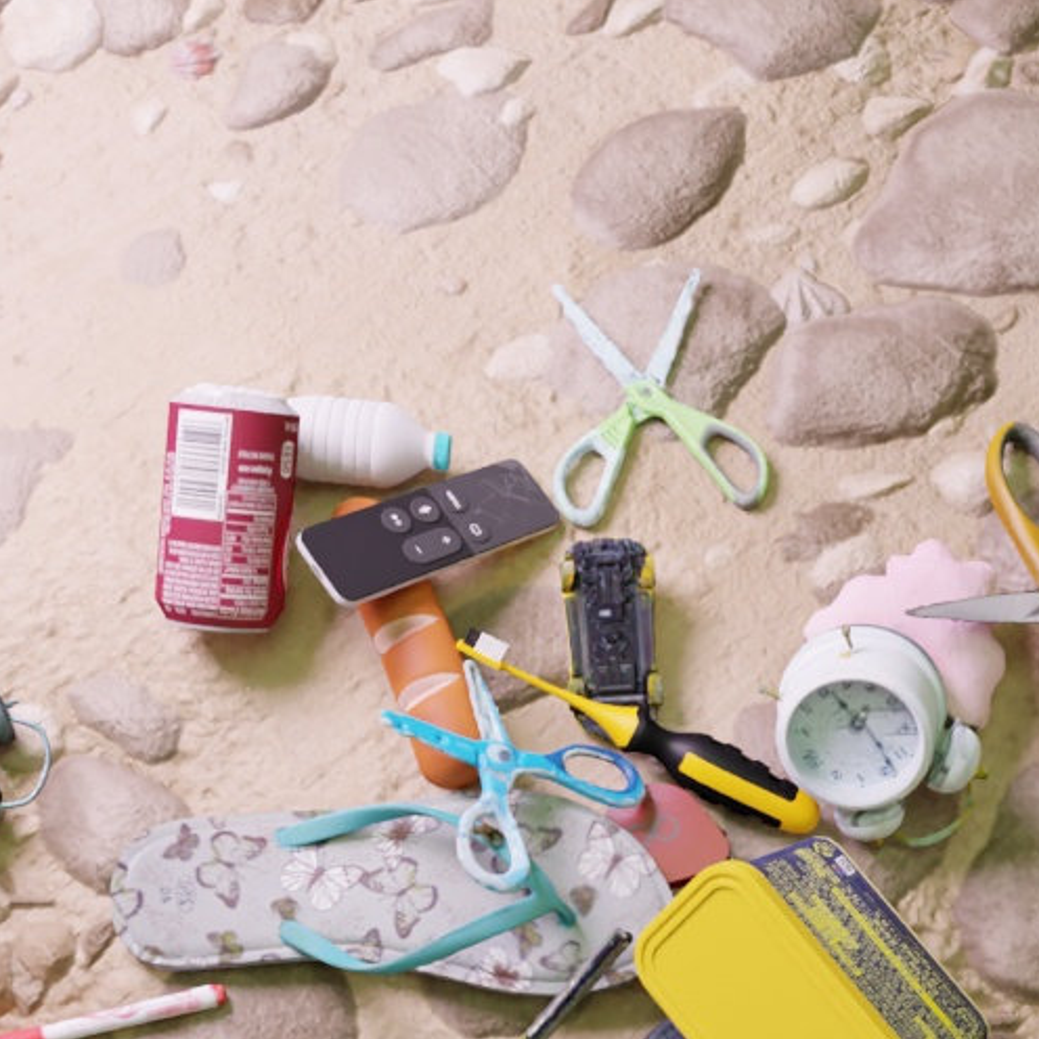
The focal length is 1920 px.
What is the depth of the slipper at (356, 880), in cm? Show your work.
Edge pixels: (111, 894), (671, 894)
Actual span across the view: about 26.1 cm
Apparent span = 671 - 111 = 560 px
Distance = focal length * actual span / apparent span = 1920 * 26.1 / 560 = 89.5 cm
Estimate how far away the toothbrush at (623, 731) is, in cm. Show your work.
Edge pixels: (456, 642), (818, 823)
Actual span across the view: about 19.8 cm
Apparent span = sqrt((818 - 456)^2 + (823 - 642)^2) = 405 px
Distance = focal length * actual span / apparent span = 1920 * 19.8 / 405 = 93.9 cm
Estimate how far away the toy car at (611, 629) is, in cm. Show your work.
Edge pixels: (632, 539), (640, 721)
Actual span across the view: about 9.1 cm
Apparent span = sqrt((640 - 632)^2 + (721 - 539)^2) = 182 px
Distance = focal length * actual span / apparent span = 1920 * 9.1 / 182 = 96.0 cm
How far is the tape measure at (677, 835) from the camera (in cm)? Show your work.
Edge pixels: (647, 785), (717, 863)
Actual span across the view: about 5.1 cm
Apparent span = sqrt((717 - 647)^2 + (863 - 785)^2) = 105 px
Distance = focal length * actual span / apparent span = 1920 * 5.1 / 105 = 93.3 cm
